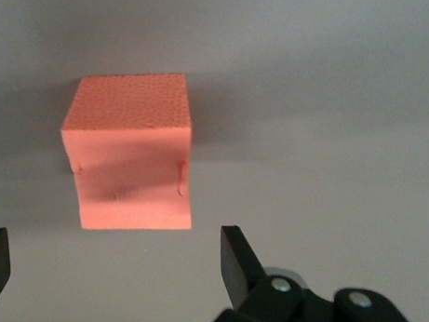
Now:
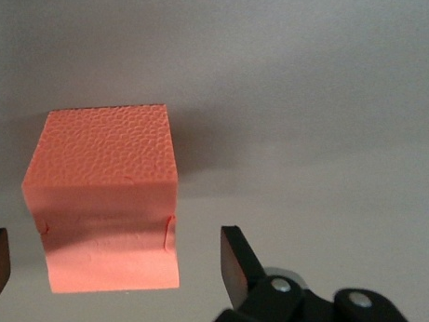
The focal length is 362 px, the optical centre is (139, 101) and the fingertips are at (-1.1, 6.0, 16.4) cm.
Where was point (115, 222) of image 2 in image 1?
[137, 165]
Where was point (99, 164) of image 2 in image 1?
[125, 116]
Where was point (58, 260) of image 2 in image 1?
[88, 197]
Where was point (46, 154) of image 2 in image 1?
[80, 108]
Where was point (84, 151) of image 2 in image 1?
[112, 106]
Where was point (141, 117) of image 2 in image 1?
[162, 83]
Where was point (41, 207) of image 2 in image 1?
[76, 149]
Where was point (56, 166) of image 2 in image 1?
[89, 117]
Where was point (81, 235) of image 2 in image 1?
[108, 176]
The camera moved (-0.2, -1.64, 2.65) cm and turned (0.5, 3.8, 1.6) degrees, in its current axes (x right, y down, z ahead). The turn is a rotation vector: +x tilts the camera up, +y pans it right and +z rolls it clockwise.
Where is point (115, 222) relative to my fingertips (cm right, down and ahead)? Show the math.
Same point in image 1: (137, 165)
Lens distortion: small
Corrected for the turn = (137, 165) rotated by (-0.5, -3.8, -1.6) degrees = (115, 169)
Disparity in y = 169 - 222 = -53 px
Pixels from centre = 169 - 101 = 68 px
Depth = (focal length * move down - pixels from centre * move ahead) / disparity = (362 * (-1.64) - 68 * 2.65) / (-53) = (-593.68 - 180.2) / (-53) = -773.88 / (-53) = 14.6 cm
Right of the camera = (x - centre x) * depth / focal length = (115 - 139) * 14.6 / 362 = -1.0 cm
Down from the camera = (y - centre y) * depth / focal length = (222 - 101) * 14.6 / 362 = 4.9 cm
Offset = (right, down, depth) - fingertips = (-1.0, 4.9, 14.6) - (-1.1, 6.0, 16.4) = (0.1, -1.1, -1.8) cm
If I closed now, would that point be between the fingertips? maybe
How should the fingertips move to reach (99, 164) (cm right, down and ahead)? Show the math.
Same point in image 1: (125, 116)
Lens distortion: small
Corrected for the turn = (125, 116) rotated by (-0.5, -3.8, -1.6) degrees = (101, 120)
Disparity in y = 120 - 164 = -44 px
Pixels from centre = 120 - 101 = 19 px
Depth = (focal length * move down - pixels from centre * move ahead) / disparity = (362 * (-1.64) - 19 * 2.65) / (-44) = (-593.68 - 50.35) / (-44) = -644.03 / (-44) = 14.6 cm
Right of the camera = (x - centre x) * depth / focal length = (99 - 139) * 14.6 / 362 = -1.6 cm
Down from the camera = (y - centre y) * depth / focal length = (164 - 101) * 14.6 / 362 = 2.5 cm
Offset = (right, down, depth) - fingertips = (-1.6, 2.5, 14.6) - (-1.1, 6.0, 16.4) = (-0.5, -3.5, -1.8) cm
If I closed now, would that point be between the fingertips? no
